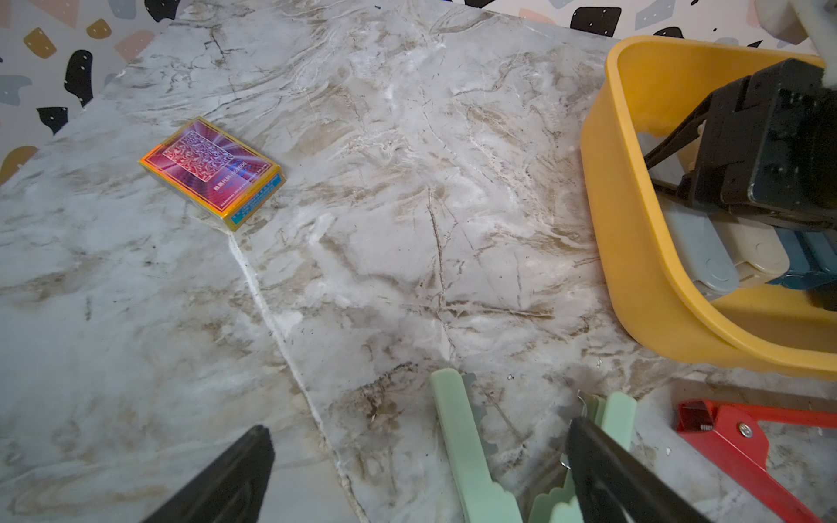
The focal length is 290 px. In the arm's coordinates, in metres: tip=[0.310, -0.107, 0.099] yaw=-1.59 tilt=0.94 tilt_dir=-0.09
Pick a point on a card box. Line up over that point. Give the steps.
Card box: pixel (212, 169)
Going straight down, the gripper lands at: (400, 433)
Offset right in the image ≈ -0.148 m
Offset up in the image ≈ 0.170 m
Image right, in the arm's axes = (cos(yaw), sin(yaw)) = (cos(-1.59), sin(-1.59)) = (-0.019, -1.000)
Image up, in the arm's axes = (-sin(yaw), cos(yaw)) = (1.000, -0.019)
Move = offset right × image right + offset up × image up = -0.148 × (-0.019, -1.000) + 0.170 × (1.000, -0.019) = (0.173, 0.145) m
New position = tip + move = (0.310, -0.107) + (0.173, 0.145) = (0.483, 0.038) m
Distance to move = √(0.173² + 0.145²) = 0.226 m
Lined up before moving (within 0.02 m)? 0.226 ≥ 0.02, so no
